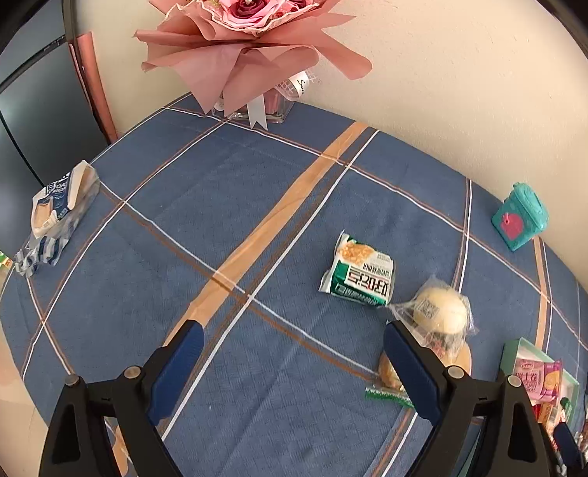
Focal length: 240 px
Depth estimate for the spot at x=328, y=214, please. Report lengths in mm. Reply in plain English.

Estimated at 273 millimetres.

Is it more than 80 millimetres from the camera to the spot at x=199, y=313? (yes/no)

yes

camera to the spot at x=298, y=400 distance pls
Report lengths in mm. Reply in plain English.

Roughly 168 millimetres.

